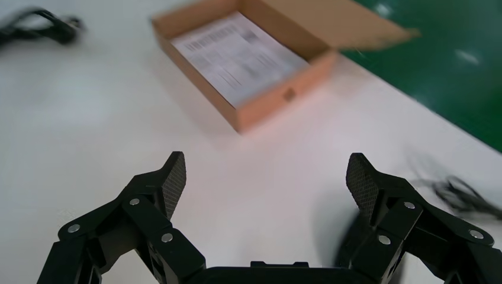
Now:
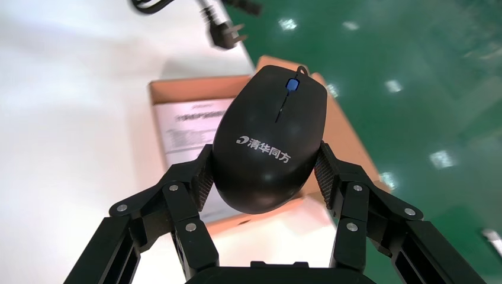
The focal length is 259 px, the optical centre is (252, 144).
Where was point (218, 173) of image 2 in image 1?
moved
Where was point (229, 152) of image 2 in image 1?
moved
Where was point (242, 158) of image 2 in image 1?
moved
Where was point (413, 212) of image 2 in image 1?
on the gripper
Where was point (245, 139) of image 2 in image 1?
out of view
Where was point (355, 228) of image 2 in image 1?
on the gripper
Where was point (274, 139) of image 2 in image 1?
out of view
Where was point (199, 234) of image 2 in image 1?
on the gripper
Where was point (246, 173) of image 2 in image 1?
moved
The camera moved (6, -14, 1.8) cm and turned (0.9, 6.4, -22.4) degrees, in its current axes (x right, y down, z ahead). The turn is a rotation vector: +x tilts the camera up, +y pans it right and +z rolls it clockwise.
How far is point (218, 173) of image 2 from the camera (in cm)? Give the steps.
Match in image 1: it moved, so can't triangulate
Depth ≈ 13.7 cm
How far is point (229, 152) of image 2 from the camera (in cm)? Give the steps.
Match in image 1: it moved, so can't triangulate
Depth ≈ 13.1 cm
